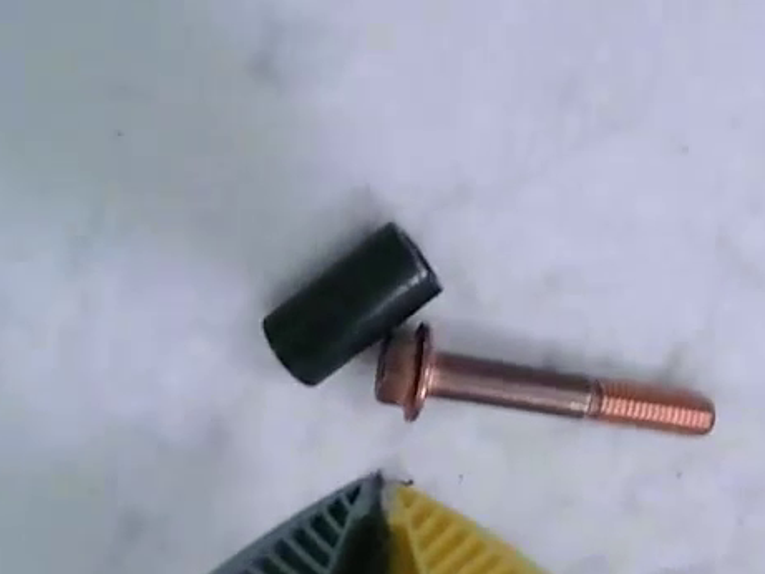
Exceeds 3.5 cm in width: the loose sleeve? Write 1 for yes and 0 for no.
0
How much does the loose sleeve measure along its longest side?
3 cm
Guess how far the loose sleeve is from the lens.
13 cm
